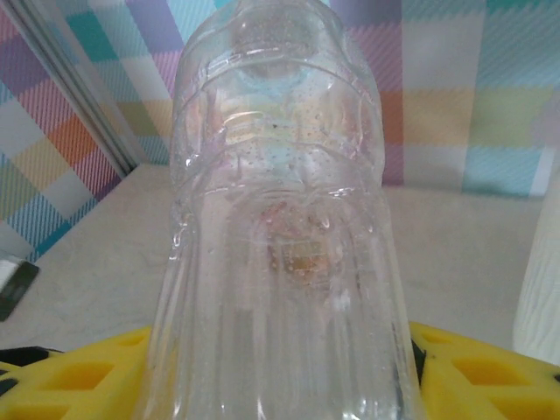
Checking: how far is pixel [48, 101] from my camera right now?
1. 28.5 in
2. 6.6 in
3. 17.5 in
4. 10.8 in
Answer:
1
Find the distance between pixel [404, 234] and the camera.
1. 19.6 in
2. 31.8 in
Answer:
1
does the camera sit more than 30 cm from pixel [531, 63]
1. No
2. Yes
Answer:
2
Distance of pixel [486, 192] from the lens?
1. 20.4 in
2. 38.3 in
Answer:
1
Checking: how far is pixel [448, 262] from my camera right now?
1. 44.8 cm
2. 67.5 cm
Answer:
1
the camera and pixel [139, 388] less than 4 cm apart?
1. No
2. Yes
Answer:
1
